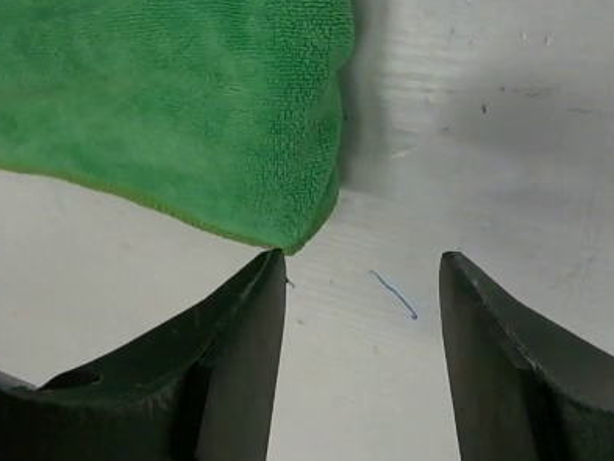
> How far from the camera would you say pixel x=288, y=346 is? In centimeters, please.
approx. 26 cm
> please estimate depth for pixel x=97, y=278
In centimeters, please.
approx. 31 cm
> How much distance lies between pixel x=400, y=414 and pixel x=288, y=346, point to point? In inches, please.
approx. 2 in
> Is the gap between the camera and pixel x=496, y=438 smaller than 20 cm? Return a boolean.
true
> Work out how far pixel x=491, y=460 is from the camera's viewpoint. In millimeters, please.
approx. 91 mm
